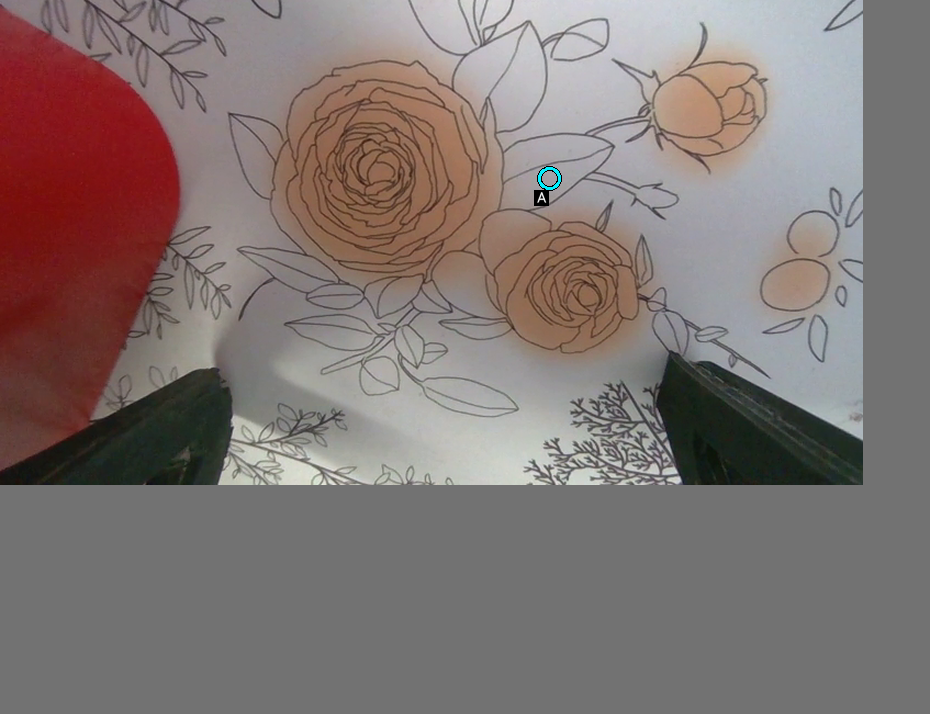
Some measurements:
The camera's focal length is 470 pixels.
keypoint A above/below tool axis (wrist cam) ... 0.043 meters up
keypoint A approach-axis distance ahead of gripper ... 0.009 meters
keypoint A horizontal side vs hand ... right
